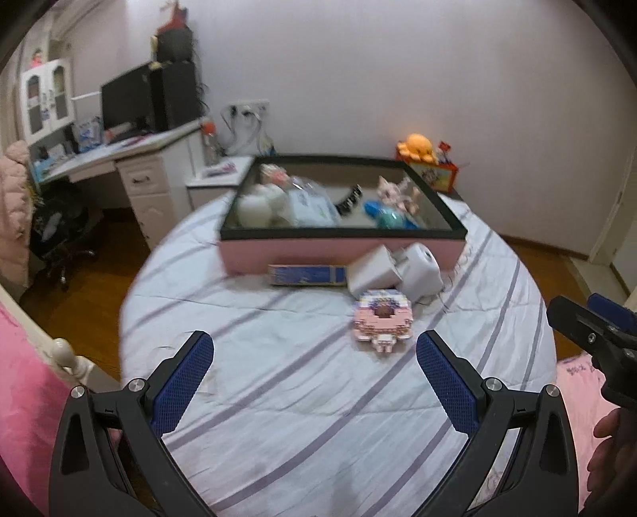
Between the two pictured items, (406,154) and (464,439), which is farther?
(406,154)

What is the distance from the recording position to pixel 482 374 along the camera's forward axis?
16.9 centimetres

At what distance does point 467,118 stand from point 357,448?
1.596 m

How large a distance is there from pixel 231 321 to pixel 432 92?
4.788 ft

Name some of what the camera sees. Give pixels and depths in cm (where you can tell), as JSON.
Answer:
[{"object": "round table", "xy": [278, 381], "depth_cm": 17.5}, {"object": "monitor", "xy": [126, 98]}, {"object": "white adapter", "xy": [372, 268], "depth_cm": 23.4}, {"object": "pink block toy", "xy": [383, 319], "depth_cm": 20.0}, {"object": "blue flat box", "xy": [306, 275], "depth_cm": 24.9}]

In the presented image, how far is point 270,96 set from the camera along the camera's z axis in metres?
1.115

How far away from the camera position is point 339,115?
116.9 cm

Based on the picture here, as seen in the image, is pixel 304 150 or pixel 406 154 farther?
pixel 304 150

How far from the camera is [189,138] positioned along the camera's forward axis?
104.2 centimetres

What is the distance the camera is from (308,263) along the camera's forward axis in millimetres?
259

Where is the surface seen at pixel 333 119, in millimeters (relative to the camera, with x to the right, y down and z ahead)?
(116, -785, 1182)

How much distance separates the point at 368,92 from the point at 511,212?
1.353 m

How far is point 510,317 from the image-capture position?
0.703 feet

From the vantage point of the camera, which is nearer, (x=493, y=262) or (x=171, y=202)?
(x=493, y=262)

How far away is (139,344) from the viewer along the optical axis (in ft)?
0.607

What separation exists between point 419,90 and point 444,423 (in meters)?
1.450

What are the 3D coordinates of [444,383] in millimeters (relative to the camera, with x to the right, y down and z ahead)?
(51, 47, 76)

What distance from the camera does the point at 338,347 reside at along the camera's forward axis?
7.88 inches
